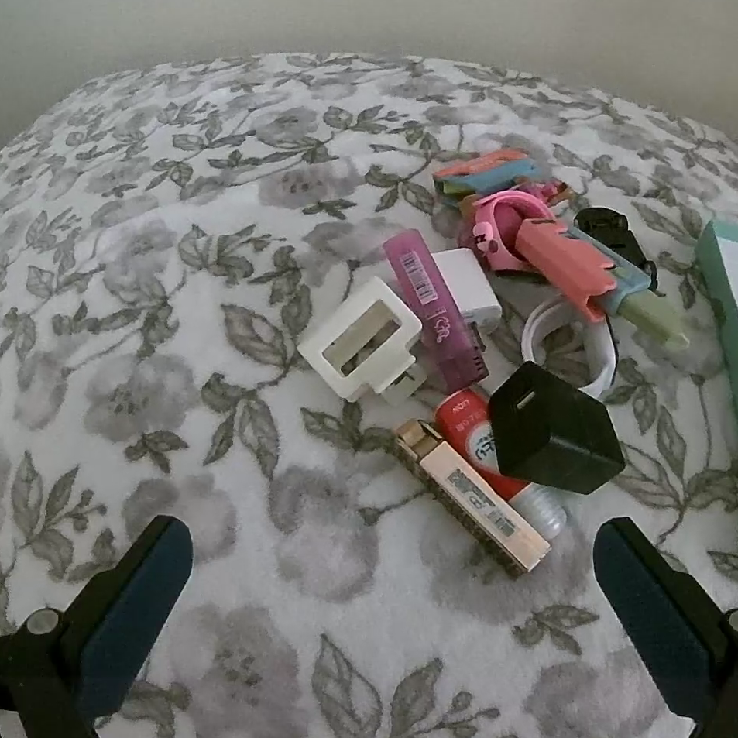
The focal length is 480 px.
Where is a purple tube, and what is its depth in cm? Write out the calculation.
Pixel: (435, 308)
Endpoints: (398, 235), (471, 385)
Span in the image = √((471 - 398)² + (385 - 235)²) = 167 px
True span ≈ 8.1 cm
Distance = focal length × true span / span in the image = 480 × 8.1 / 167 = 23.3 cm
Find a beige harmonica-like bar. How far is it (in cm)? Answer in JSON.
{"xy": [474, 500], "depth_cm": 18.9}
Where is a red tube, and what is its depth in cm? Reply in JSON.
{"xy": [474, 446], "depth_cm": 20.3}
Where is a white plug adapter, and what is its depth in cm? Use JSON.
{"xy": [359, 339], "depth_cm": 22.6}
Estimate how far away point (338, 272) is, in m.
0.283
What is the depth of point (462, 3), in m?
0.418
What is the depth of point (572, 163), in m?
0.342
